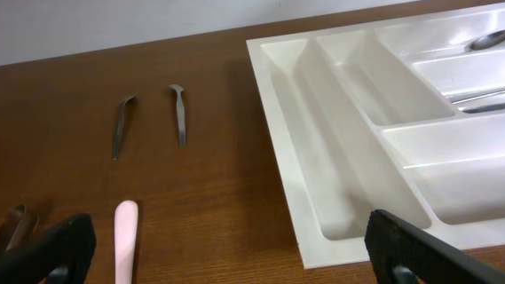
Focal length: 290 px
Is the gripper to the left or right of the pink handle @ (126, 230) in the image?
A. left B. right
B
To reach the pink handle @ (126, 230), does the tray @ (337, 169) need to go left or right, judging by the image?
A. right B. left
B
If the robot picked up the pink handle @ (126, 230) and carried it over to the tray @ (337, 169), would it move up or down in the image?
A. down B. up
B
